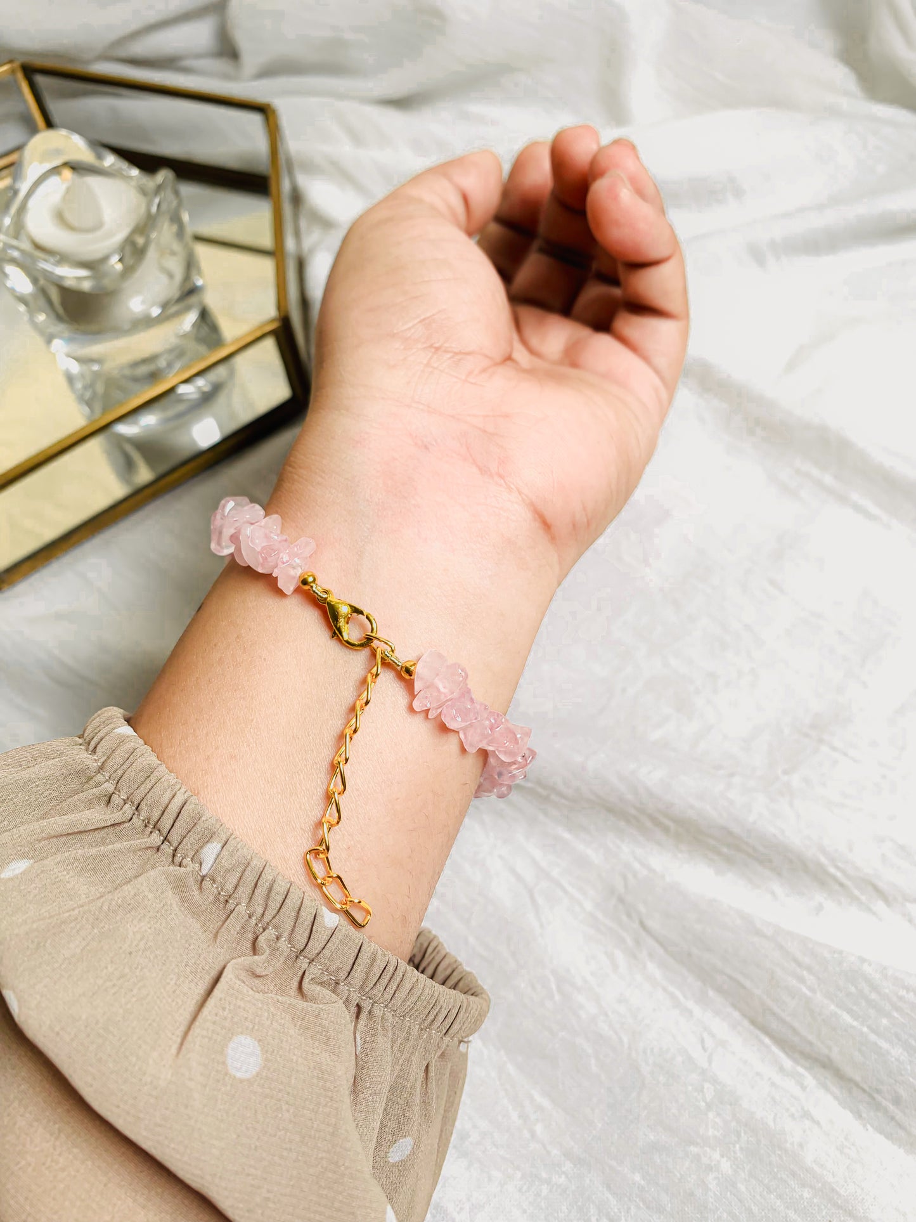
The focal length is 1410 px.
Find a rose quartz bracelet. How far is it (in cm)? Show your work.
Position in the image: (426, 676)
Endpoints: (239, 496), (478, 797)
Size in pixels = √((478 - 239)² + (797 - 496)²) = 384 px
Actual size ≈ 7.2 cm
Distance from the camera = focal length · actual size / size in pixels = 1410 · 7.2 / 384 = 26.4 cm
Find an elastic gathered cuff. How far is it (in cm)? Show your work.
Position in the image: (280, 898)
Endpoints: (82, 741), (470, 1034)
Size in pixels = √((470 - 82)² + (1034 - 741)²) = 486 px
Actual size ≈ 8.1 cm
Distance from the camera = focal length · actual size / size in pixels = 1410 · 8.1 / 486 = 23.5 cm
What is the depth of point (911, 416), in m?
0.327
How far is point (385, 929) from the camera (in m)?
0.255
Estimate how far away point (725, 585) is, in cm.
31.6
